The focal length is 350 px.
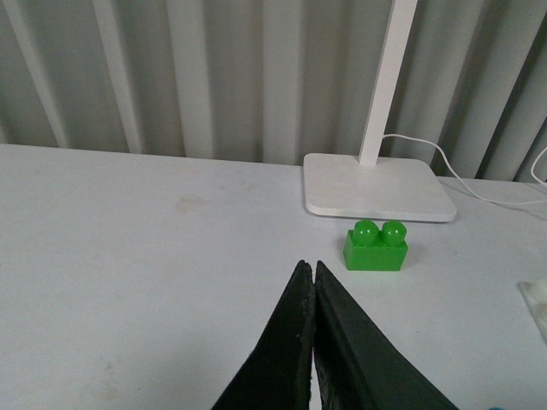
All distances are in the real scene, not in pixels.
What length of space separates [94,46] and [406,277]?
0.601 m

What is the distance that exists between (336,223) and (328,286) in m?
0.402

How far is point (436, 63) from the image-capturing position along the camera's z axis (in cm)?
53.3

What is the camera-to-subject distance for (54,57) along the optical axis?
1.913 ft

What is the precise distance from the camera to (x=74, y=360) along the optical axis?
30.3 centimetres

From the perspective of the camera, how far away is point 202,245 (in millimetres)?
433

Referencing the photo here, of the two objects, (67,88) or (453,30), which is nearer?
(453,30)

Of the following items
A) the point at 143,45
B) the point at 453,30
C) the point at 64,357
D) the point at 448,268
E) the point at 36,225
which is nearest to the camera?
the point at 64,357

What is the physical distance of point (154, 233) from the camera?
1.471ft

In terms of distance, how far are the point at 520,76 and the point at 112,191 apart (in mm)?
664

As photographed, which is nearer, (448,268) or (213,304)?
(213,304)

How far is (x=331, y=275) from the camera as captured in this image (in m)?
0.088

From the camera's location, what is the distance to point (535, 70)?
52.2cm

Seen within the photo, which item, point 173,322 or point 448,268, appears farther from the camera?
point 448,268

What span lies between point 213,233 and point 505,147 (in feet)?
1.699

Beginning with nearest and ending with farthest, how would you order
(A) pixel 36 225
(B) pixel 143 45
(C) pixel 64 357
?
1. (C) pixel 64 357
2. (A) pixel 36 225
3. (B) pixel 143 45

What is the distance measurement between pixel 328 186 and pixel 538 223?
0.311 m

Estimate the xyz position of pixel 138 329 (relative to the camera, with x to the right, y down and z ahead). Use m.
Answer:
(-0.130, 0.120, 0.332)

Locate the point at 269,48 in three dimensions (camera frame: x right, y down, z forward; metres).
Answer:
(-0.006, -0.248, 0.549)

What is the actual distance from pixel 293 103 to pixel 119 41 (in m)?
0.294

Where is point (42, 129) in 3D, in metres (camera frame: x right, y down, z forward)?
(-0.453, -0.149, 0.674)

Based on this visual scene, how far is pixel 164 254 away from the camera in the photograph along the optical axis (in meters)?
0.417

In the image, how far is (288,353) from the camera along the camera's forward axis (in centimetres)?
6.4
